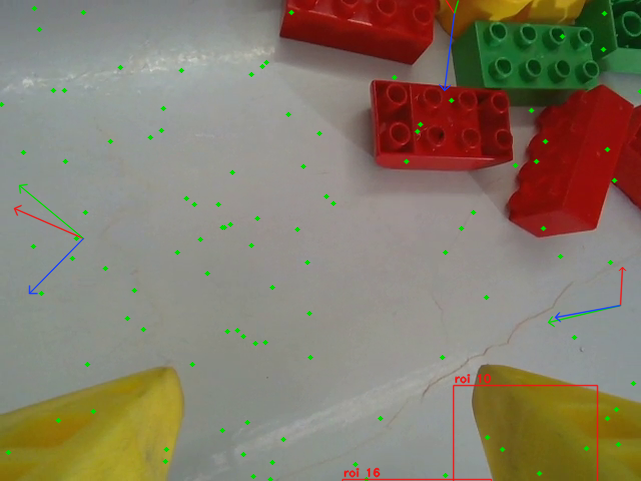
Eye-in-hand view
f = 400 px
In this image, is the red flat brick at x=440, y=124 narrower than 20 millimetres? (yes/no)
No

